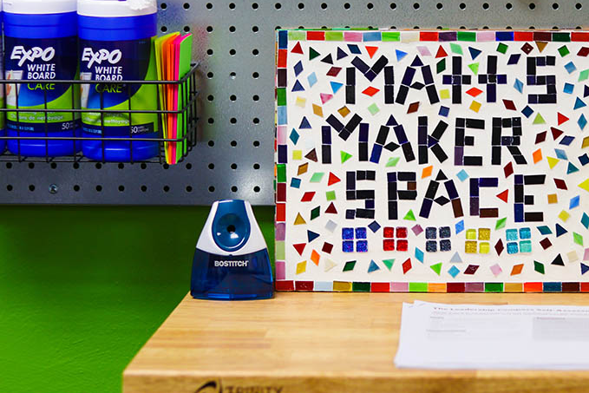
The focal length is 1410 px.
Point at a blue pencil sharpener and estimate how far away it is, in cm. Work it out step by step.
Pixel: (232, 256)
Edge pixels: (230, 199), (232, 299)
Apparent span = sqrt((232 - 230)^2 + (299 - 199)^2) = 100 px
Physical span: about 10.1 cm
Distance from the camera = focal length * physical span / apparent span = 1410 * 10.1 / 100 = 142.4 cm
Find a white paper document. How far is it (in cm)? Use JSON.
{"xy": [516, 337], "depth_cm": 130.9}
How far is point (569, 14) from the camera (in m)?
1.499
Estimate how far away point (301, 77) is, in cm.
147.2
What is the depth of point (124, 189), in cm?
154.2
